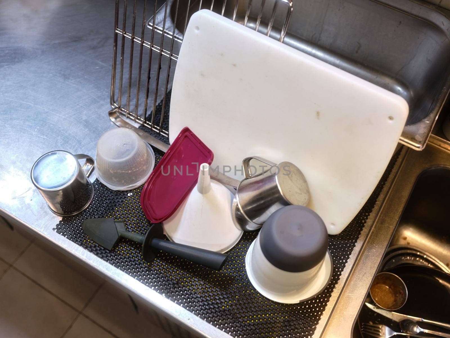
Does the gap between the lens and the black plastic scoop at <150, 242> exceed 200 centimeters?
nope
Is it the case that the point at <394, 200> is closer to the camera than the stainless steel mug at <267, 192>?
nope
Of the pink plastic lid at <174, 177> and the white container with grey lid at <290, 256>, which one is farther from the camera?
pink plastic lid
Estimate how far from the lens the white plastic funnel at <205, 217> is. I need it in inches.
32.0
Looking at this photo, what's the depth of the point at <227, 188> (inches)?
33.6
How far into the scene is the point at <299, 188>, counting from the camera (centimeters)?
78.7
